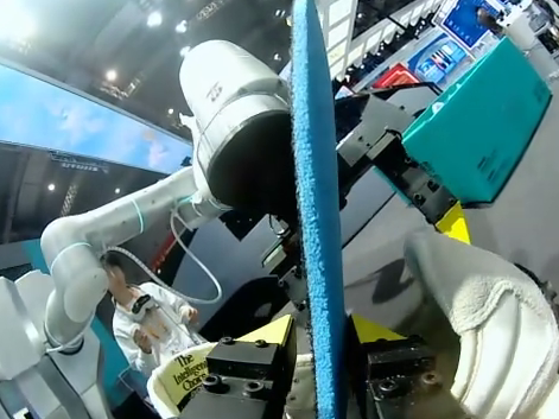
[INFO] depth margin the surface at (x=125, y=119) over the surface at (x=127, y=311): 3.9 meters
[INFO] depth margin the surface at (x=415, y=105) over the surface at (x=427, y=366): 2.3 meters
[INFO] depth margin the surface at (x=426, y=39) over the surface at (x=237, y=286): 2.3 meters
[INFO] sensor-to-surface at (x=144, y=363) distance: 1.1 meters
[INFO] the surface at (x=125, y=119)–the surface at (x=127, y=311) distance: 5.7 meters
